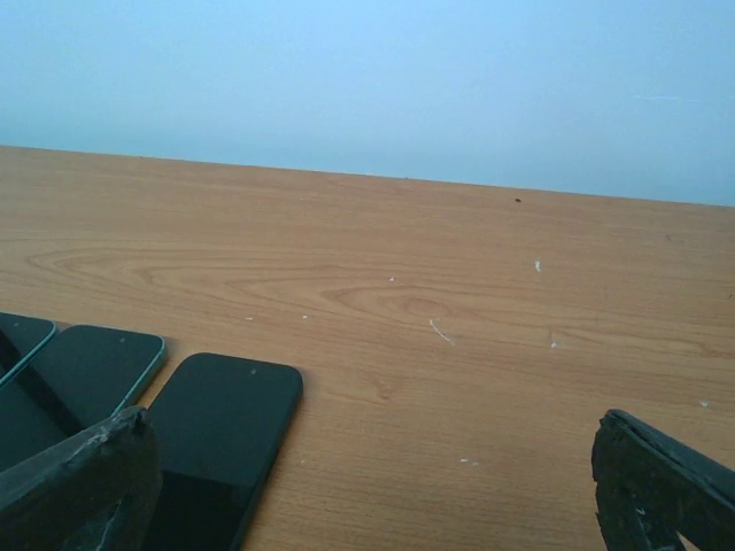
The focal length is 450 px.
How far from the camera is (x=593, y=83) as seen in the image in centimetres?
39.7

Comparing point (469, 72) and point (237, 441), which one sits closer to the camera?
point (237, 441)

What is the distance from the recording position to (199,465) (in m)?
0.199

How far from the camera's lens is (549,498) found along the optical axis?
0.631 feet

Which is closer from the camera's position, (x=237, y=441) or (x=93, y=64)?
(x=237, y=441)

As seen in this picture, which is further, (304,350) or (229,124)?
(229,124)

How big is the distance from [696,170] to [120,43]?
59.0cm

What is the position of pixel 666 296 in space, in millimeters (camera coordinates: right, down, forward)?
(202, 16, 300)

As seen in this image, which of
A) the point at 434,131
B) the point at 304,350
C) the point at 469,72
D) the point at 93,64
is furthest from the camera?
the point at 93,64

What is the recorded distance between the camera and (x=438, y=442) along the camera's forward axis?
21.5 centimetres

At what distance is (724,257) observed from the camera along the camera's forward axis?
0.335 m

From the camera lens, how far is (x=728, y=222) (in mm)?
379

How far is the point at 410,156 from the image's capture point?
1.554 ft

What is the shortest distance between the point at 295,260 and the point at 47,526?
280 mm

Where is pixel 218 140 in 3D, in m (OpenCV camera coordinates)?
(-0.169, -0.151, 0.510)

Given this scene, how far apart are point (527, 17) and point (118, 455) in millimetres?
429

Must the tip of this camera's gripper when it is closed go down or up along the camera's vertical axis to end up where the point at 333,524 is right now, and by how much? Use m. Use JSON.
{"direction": "down", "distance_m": 0.071}

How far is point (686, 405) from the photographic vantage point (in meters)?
0.229

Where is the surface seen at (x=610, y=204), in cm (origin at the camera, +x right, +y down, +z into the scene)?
(22.0, -6.2, 40.3)

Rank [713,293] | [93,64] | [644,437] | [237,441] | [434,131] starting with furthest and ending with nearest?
[93,64] → [434,131] → [713,293] → [237,441] → [644,437]

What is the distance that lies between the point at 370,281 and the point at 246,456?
14.9 cm

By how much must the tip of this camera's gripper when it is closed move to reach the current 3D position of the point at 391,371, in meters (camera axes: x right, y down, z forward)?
(0.012, 0.022, 0.156)

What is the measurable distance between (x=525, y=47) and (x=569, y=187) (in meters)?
0.145

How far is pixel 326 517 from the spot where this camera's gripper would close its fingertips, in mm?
117

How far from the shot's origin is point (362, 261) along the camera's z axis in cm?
33.8

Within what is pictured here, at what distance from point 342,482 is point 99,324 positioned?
19.1cm

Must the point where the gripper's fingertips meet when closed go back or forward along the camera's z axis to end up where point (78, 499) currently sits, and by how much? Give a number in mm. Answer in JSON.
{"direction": "back", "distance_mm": 25}
